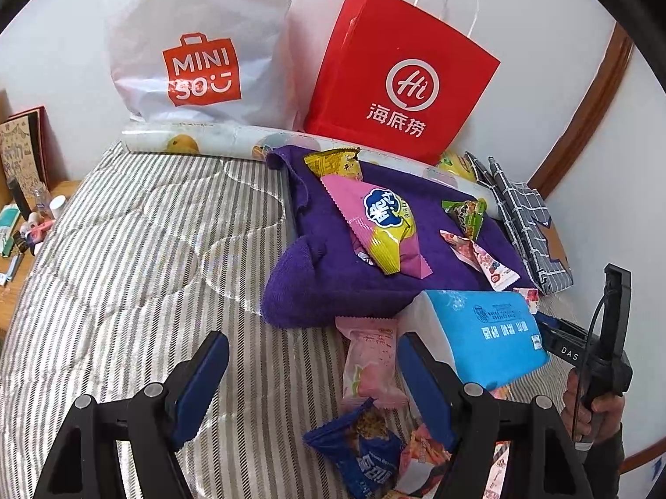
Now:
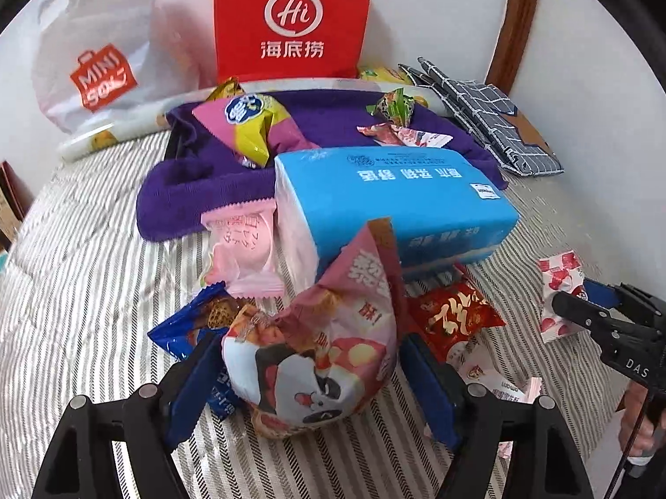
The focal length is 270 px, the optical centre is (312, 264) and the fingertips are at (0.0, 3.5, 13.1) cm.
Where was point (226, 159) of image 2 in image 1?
[343, 245]
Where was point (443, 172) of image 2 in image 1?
[519, 326]
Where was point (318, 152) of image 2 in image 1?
[456, 299]
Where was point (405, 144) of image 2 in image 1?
[481, 268]
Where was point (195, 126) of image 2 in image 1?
[307, 186]
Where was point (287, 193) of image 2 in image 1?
[433, 332]
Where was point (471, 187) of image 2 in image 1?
[531, 339]
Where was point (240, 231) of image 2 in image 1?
[380, 349]
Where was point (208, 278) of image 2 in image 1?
[359, 390]
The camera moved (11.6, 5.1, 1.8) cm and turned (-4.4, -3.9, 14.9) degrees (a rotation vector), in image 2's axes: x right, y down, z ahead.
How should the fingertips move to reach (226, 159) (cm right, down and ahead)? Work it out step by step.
Match in image 1: (343, 245)
Lens distortion: small
Corrected for the turn = (343, 245) rotated by (4.4, 3.9, -14.9) degrees = (353, 214)
Parallax in x = 353 - 226 = 127 px
Pixels from centre = 353 - 312 = 41 px
Depth = (focal length * move right - pixels from centre * move ahead) / parallax = (270 * 11.6 - 41 * 1.8) / 127 = (3132 - 73.8) / 127 = 3058.2 / 127 = 24.1 cm
Right of the camera ≈ -8.5 cm
Down from the camera ≈ -10.3 cm
Offset = (right, down, depth) - fingertips = (-8.5, -10.3, 24.1) - (0.0, 3.5, 13.1) = (-8.5, -13.8, 11.0) cm
Between the fingers? no
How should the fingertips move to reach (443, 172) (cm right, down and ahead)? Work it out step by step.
Match in image 1: (519, 326)
Lens distortion: too large to triangulate
Estimated depth ≈ 15.3 cm
Right of the camera ≈ 8.4 cm
Down from the camera ≈ -5.9 cm
Offset = (right, down, depth) - fingertips = (8.4, -5.9, 15.3) - (0.0, 3.5, 13.1) = (8.4, -9.4, 2.2) cm
Between the fingers? no
